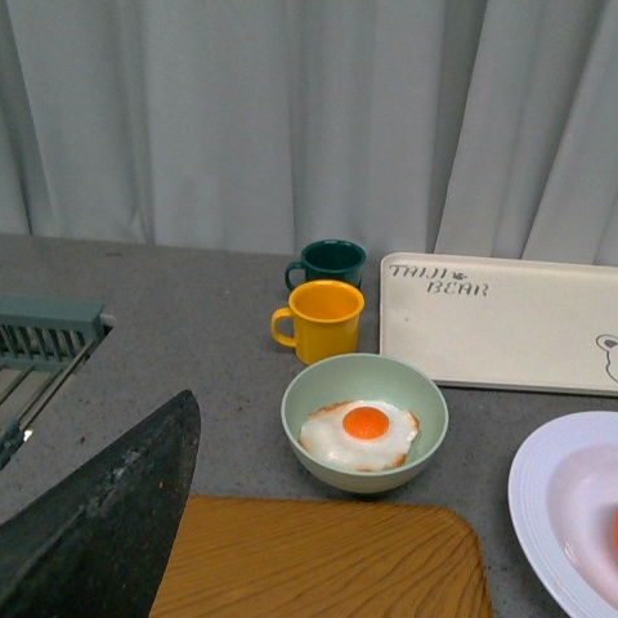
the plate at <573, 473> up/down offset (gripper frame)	Down 254 mm.
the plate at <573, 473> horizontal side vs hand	Right.
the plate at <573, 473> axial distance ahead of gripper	219 mm.
